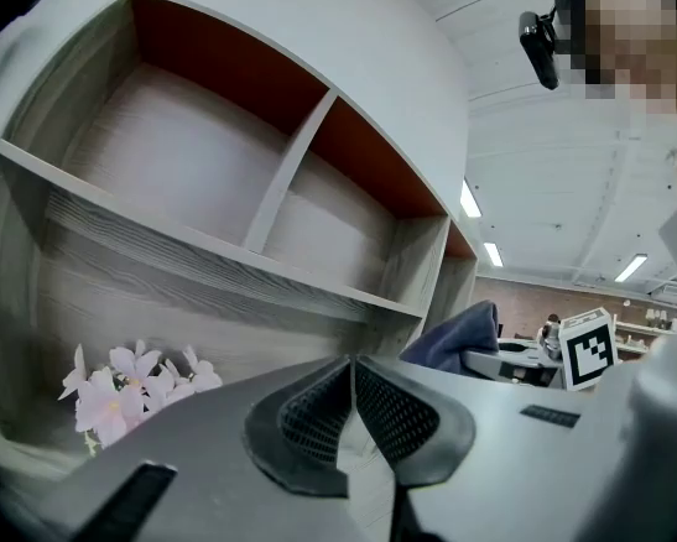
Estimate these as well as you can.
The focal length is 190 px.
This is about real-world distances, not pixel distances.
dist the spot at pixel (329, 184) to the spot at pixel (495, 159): 2.346 metres
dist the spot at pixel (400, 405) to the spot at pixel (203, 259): 0.273 metres
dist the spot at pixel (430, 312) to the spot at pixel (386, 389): 0.568 metres
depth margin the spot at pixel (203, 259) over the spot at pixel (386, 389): 0.149 metres
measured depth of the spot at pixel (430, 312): 0.566 metres
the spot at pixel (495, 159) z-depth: 1.464 metres
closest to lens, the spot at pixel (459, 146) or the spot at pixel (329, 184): the spot at pixel (329, 184)
